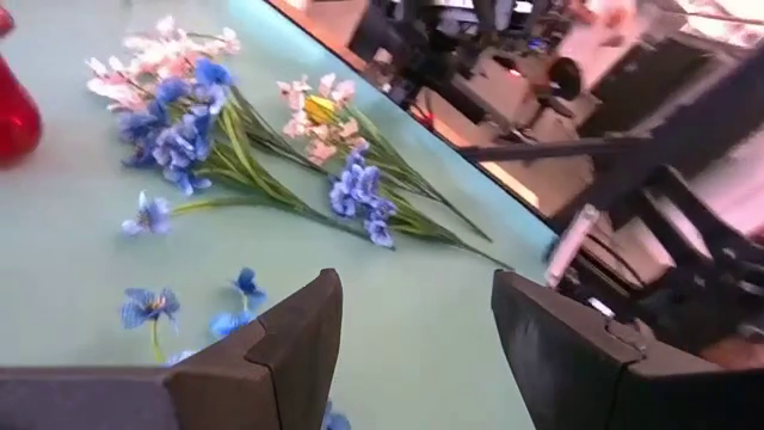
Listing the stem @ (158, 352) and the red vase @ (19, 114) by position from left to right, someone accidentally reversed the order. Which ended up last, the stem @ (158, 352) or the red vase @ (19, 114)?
the red vase
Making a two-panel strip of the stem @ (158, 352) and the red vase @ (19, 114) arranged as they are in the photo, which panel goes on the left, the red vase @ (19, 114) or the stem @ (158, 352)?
the red vase
